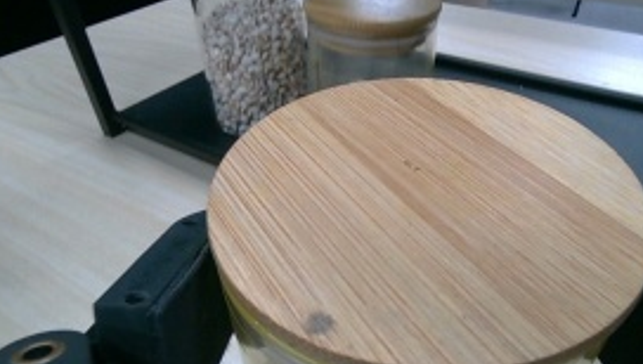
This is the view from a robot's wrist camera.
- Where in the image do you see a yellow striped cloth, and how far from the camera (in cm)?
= Can't see any yellow striped cloth
- Determine whether the round bamboo lid near (429, 213) is positioned at a distance of less than 5 centimeters from the camera. Reply YES or NO.
= NO
- Quick sanity check: the point at (518, 152) more than 20 centimeters out from the camera? Reply YES or NO.
= NO
- the point at (325, 268) vs the point at (466, 46), which is further away
= point at (466, 46)
